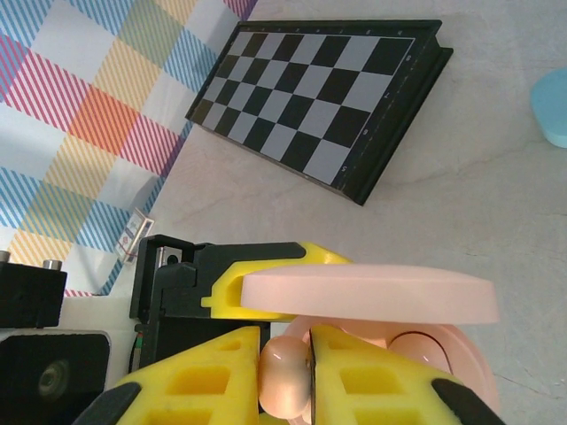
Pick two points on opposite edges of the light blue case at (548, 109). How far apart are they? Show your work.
Actual span ~ 5.0 cm
Endpoints: (548, 74), (548, 140)
Span in pixels = 140 - 74 = 66 px
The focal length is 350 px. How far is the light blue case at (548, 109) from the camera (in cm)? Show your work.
Depth = focal length * actual span / span in pixels = 350 * 5.0 / 66 = 26.5 cm
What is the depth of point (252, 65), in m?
0.492
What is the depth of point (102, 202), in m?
0.627
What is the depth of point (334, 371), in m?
0.066
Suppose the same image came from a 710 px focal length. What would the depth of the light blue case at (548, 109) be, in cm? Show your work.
Depth = focal length * actual span / span in pixels = 710 * 5.0 / 66 = 53.8 cm
